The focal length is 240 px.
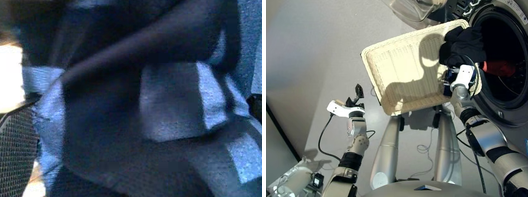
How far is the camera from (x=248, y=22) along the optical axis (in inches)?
4.20

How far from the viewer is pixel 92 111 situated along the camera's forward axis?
3.93 inches

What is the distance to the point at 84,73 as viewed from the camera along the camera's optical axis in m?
0.100

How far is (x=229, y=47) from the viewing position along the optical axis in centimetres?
10.7

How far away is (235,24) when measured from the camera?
0.106 m

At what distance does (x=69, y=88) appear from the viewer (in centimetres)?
10.1

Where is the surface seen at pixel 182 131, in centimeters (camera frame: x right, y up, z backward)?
(1.9, -1.2, -9.2)

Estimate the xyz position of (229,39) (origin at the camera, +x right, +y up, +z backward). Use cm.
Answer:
(4.4, 2.6, -10.6)

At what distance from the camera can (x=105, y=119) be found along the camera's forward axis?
0.098m

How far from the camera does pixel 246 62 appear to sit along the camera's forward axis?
0.356 feet

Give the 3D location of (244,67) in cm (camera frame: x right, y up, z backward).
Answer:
(5.1, 1.4, -10.9)

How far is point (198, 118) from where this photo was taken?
9.3 cm
